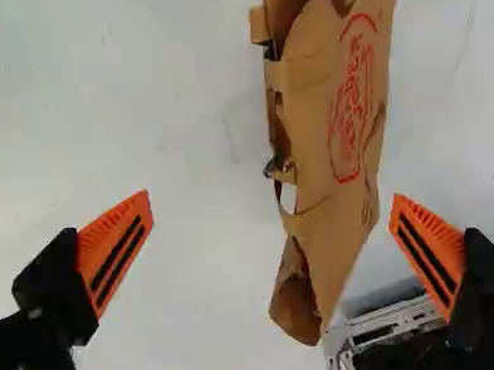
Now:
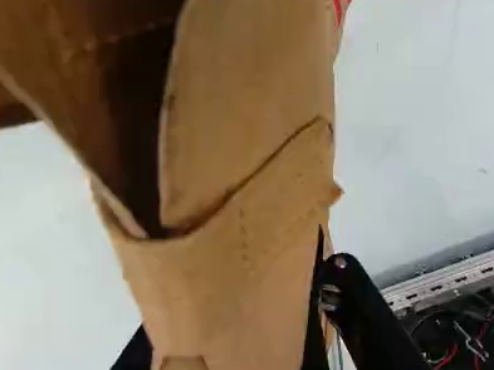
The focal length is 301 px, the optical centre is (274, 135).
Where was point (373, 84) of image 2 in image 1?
hidden
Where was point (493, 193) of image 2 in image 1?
out of view
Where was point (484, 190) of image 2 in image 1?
out of view
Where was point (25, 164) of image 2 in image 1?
out of view
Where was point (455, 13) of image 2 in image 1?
out of view
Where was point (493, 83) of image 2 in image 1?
out of view
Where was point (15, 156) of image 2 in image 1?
out of view
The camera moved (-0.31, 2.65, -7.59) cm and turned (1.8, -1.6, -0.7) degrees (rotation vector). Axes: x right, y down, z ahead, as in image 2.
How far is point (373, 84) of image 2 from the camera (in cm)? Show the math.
Same point in image 1: hidden, so can't triangulate
Depth: about 57.5 cm
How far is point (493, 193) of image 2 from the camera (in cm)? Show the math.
Same point in image 1: out of view, so can't triangulate
Depth: about 61.6 cm
